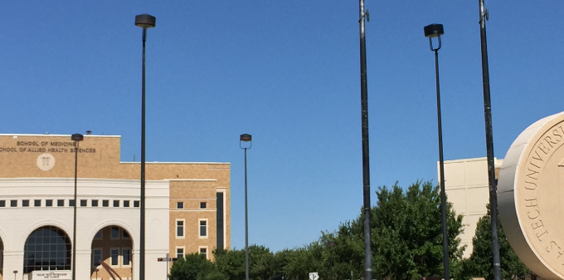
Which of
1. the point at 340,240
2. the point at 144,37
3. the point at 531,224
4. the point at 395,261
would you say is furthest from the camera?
the point at 340,240

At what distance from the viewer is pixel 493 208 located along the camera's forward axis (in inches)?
979

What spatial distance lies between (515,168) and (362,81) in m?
5.20

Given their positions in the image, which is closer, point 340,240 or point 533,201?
point 533,201

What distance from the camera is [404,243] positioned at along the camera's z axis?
46.4 meters

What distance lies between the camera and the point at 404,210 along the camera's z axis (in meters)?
46.6

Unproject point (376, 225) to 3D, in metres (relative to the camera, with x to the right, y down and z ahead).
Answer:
(5.71, 5.17, 49.53)

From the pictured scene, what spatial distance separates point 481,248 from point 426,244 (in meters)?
8.55

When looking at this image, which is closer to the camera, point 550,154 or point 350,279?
point 550,154

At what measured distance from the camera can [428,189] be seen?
48.5 m

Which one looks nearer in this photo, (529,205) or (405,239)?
(529,205)

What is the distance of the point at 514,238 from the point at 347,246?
52.5 meters

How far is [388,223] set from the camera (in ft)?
157

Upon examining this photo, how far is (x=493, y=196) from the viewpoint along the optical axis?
956 inches

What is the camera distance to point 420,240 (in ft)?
153

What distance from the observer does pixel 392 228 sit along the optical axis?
47.2 m

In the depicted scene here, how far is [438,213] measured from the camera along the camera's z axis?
47.2 m

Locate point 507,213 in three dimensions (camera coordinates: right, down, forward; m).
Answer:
(4.35, 1.41, 15.69)

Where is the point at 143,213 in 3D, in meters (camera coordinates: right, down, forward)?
(-5.23, 2.78, 31.15)

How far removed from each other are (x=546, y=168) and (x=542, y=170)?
10cm

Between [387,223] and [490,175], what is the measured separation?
1022 inches

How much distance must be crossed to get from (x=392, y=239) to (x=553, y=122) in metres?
31.2

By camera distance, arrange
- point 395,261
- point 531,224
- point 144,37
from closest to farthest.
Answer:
1. point 531,224
2. point 144,37
3. point 395,261
